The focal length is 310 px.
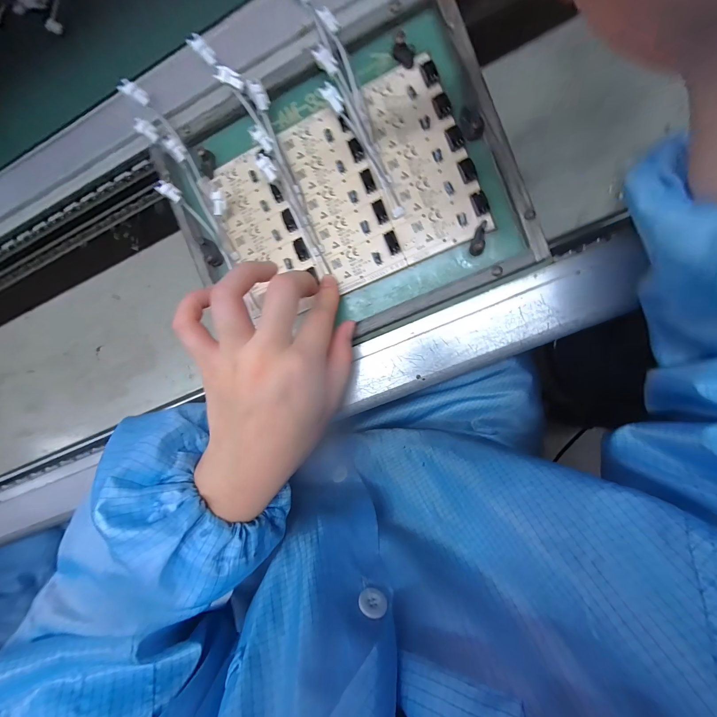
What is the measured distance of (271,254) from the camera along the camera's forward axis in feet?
0.80

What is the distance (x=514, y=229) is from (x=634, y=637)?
23.0 cm

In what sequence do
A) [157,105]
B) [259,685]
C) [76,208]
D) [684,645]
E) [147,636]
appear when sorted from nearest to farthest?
[684,645]
[259,685]
[147,636]
[157,105]
[76,208]

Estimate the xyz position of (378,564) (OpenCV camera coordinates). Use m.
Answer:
(0.016, 0.163, 0.245)

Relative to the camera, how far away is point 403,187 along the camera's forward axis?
0.22 m

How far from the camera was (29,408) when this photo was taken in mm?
430

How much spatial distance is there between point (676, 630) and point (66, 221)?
501 mm

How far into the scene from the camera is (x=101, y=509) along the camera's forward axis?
0.534 feet

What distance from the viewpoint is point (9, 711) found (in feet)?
0.62

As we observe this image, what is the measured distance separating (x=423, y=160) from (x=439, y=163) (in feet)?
0.04

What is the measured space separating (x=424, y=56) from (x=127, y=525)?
345 millimetres

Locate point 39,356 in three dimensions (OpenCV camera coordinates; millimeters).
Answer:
(-427, -3, 412)

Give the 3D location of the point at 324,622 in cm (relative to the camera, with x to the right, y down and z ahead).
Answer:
(-2.1, 16.5, 19.3)

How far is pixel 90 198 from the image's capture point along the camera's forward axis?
0.887ft

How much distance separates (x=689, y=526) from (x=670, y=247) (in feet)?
0.46

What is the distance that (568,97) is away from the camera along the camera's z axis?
0.946 ft

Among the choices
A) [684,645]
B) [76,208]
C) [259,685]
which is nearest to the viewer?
[684,645]

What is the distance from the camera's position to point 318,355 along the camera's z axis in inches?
7.39

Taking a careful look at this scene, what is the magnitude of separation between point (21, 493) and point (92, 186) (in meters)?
0.30

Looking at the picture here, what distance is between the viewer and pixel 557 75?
29.1cm

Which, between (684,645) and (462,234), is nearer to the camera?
(684,645)

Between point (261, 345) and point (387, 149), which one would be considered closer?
point (261, 345)

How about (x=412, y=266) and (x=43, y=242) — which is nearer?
(x=412, y=266)
